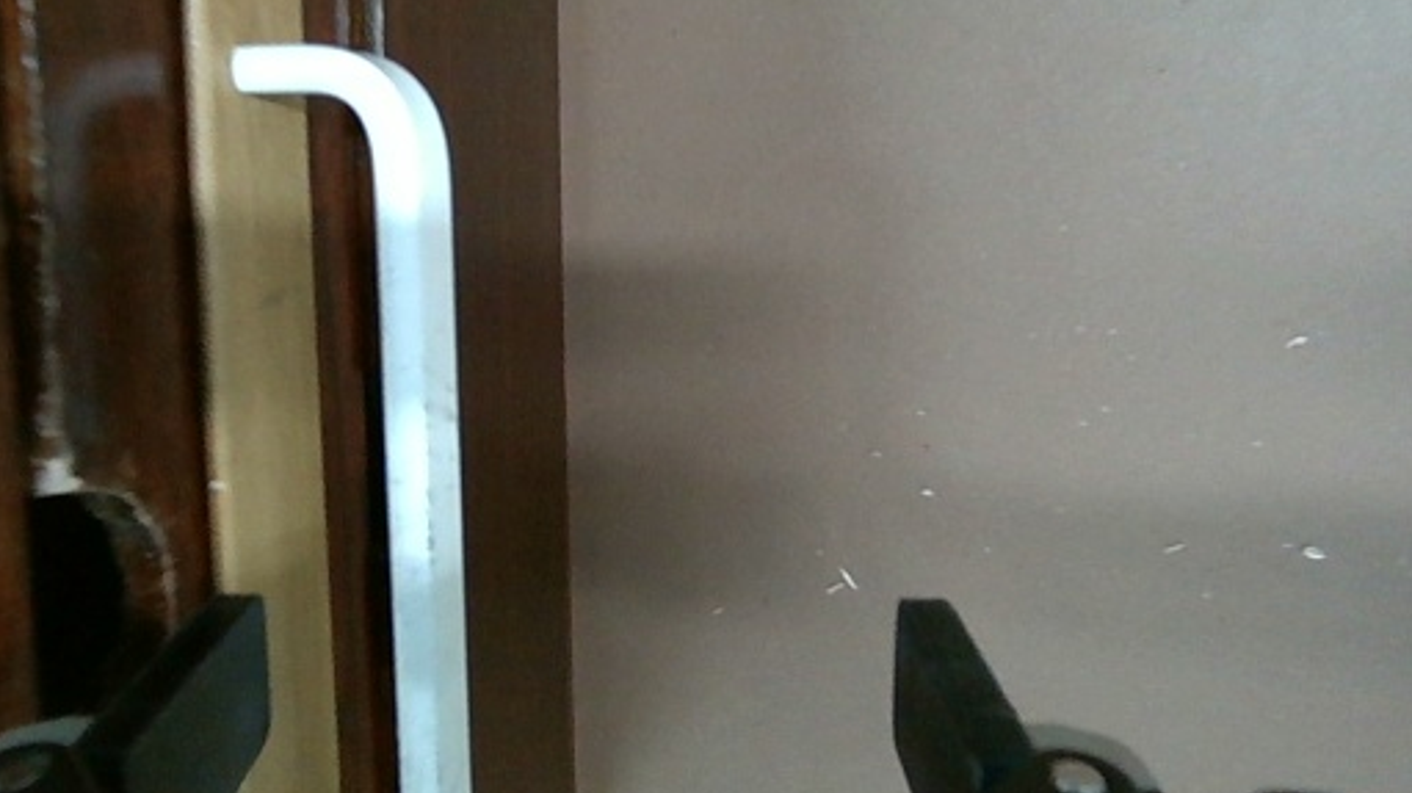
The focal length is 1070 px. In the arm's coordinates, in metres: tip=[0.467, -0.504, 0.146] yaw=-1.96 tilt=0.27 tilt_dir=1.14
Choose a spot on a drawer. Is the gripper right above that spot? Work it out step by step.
Drawer: pixel (266, 402)
Where the gripper would land: (755, 421)
Offset right in the picture ≈ -0.053 m
Offset up in the picture ≈ 0.037 m
Picture right, in the arm's axes = (cos(yaw), sin(yaw)) = (cos(-1.96), sin(-1.96)) = (-0.379, -0.925)
Picture up, in the arm's axes = (-sin(yaw), cos(yaw)) = (0.925, -0.379)
Move = offset right * picture right + offset up * picture up = -0.053 * (-0.379, -0.925) + 0.037 * (0.925, -0.379) = (0.054, 0.035) m
Target = tip + move = (0.467, -0.504) + (0.054, 0.035) = (0.521, -0.469) m
Length of the move = sqrt(0.054^2 + 0.035^2) = 0.064 m
Lined up (within 0.02 m)? 0.064 >= 0.02, so no
